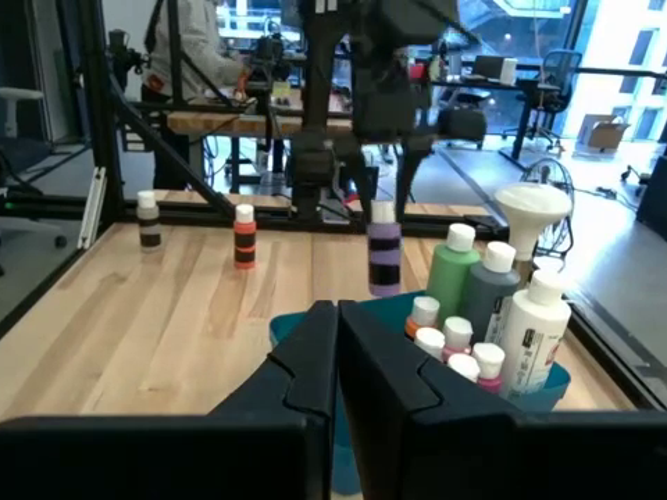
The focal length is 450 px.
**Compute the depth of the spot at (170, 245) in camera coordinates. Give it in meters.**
The spot at (170, 245) appears at a camera distance of 0.76 metres.

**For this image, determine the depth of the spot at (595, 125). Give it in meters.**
The camera is separated from the spot at (595, 125) by 4.53 metres.

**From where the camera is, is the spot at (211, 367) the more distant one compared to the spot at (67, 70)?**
no

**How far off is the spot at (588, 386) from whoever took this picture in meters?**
Along the camera's viewing axis, the spot at (588, 386) is 0.54 metres out.

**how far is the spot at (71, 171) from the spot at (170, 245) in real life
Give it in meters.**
A straight line from the spot at (170, 245) to the spot at (71, 171) would be 2.88 metres long.

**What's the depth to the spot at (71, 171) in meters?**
The spot at (71, 171) is at a depth of 3.09 metres.

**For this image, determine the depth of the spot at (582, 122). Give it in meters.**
Along the camera's viewing axis, the spot at (582, 122) is 4.61 metres out.

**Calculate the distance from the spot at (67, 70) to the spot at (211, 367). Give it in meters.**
Going straight from the spot at (67, 70) to the spot at (211, 367) covers 3.85 metres.

